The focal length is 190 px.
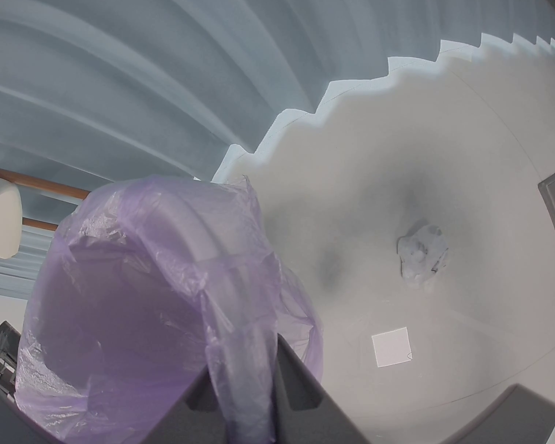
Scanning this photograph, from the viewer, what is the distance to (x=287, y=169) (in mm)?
515

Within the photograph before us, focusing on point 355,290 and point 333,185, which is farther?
point 333,185

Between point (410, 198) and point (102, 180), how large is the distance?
2.662ft

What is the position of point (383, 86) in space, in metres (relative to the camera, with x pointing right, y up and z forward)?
(0.286, 0.363, 0.417)

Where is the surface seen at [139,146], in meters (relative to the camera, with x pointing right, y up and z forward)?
(-0.361, 0.212, 0.415)

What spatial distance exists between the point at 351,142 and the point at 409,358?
48.0 cm

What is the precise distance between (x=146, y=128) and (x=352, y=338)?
69.6 centimetres

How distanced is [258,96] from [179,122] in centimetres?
23.2

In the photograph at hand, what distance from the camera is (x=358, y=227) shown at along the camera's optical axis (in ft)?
1.292

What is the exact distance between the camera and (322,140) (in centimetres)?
48.0

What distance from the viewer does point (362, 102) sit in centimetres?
44.1

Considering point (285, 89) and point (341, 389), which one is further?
point (285, 89)

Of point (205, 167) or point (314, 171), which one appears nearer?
point (314, 171)

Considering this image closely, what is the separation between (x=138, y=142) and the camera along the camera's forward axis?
403 mm

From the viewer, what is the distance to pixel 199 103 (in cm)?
36.9

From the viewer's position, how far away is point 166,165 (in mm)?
596

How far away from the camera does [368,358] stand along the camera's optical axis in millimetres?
301

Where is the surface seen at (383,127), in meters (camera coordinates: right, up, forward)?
(0.255, 0.227, 0.403)

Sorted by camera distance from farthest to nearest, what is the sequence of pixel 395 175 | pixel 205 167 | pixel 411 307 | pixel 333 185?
pixel 205 167 > pixel 333 185 > pixel 395 175 > pixel 411 307

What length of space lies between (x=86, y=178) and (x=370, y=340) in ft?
2.744

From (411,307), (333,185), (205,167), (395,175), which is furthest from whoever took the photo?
(205,167)

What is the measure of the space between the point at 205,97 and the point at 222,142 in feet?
0.760

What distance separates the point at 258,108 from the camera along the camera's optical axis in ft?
1.616
